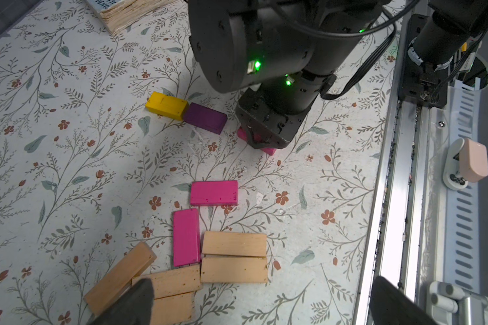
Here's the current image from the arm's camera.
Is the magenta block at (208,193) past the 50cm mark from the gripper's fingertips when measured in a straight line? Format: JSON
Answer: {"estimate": false}
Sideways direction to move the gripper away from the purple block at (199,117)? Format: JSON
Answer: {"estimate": "right"}
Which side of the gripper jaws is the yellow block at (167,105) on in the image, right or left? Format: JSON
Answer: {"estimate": "left"}
